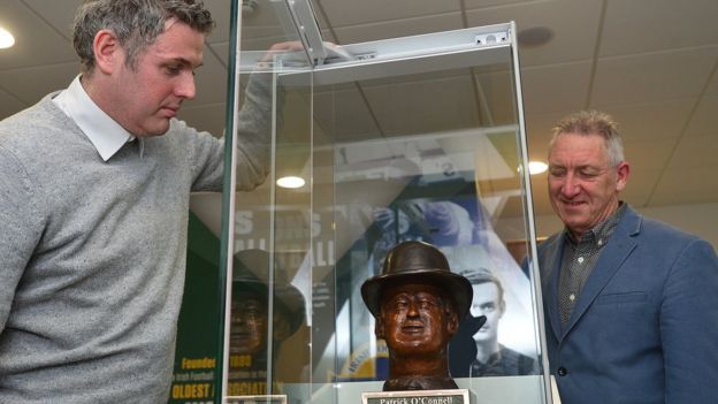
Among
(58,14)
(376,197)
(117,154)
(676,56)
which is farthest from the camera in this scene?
(676,56)

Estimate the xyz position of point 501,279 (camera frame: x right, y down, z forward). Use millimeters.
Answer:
(417, 226, 1933)

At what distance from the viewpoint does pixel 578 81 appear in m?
3.66

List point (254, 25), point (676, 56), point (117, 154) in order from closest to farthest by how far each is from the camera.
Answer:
point (254, 25) → point (117, 154) → point (676, 56)

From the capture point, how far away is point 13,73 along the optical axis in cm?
339

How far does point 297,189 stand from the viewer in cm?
137

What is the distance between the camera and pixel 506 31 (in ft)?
4.62

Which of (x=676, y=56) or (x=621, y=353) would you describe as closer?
(x=621, y=353)

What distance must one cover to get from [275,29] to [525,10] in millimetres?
1973

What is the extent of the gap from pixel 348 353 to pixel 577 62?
2.25 metres

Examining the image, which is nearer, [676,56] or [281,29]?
[281,29]

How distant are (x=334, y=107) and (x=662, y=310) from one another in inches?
36.0

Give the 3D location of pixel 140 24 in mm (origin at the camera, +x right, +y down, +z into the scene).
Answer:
(-405, -329, 1223)

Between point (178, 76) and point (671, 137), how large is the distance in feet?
13.5

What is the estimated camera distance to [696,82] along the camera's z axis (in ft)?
12.1

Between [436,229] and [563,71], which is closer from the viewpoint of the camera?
[436,229]

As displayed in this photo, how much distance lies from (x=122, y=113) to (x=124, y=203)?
174 millimetres

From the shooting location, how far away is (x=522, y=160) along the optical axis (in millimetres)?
1244

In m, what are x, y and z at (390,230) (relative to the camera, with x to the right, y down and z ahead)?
(0.12, 0.11, 2.41)

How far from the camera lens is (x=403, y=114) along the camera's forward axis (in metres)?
1.86

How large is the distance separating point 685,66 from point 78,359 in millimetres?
3390

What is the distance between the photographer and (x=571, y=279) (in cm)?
164

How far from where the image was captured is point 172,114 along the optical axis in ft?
4.25
